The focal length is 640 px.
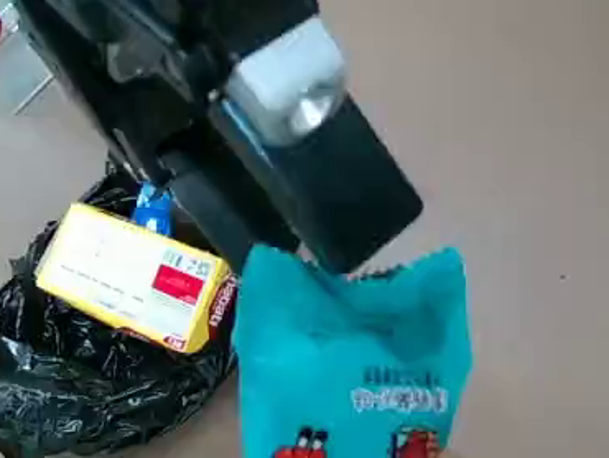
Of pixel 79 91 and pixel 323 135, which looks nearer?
pixel 323 135

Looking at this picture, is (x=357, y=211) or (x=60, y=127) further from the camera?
(x=60, y=127)

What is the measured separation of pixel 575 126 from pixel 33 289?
61.1 centimetres

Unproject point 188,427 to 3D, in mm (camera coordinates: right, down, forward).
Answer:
(-113, 197, 640)

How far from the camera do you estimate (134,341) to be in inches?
26.37

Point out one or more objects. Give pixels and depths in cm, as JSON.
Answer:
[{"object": "teal snack packet", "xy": [348, 411], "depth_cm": 11.1}]

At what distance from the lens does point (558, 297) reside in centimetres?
53.5

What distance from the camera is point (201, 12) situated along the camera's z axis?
15.5cm

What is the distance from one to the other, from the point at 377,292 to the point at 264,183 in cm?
5.9

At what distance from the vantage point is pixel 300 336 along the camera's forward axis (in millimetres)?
117

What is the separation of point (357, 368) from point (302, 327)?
0.045 feet

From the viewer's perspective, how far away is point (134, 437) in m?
0.636

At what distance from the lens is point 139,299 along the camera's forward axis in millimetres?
627

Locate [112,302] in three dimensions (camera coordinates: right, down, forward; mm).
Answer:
(-182, 72, 640)

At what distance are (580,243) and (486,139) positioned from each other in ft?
0.491

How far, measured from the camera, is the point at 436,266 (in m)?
0.130

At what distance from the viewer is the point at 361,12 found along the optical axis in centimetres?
78.5

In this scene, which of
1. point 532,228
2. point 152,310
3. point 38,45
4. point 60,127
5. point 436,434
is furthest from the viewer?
point 60,127
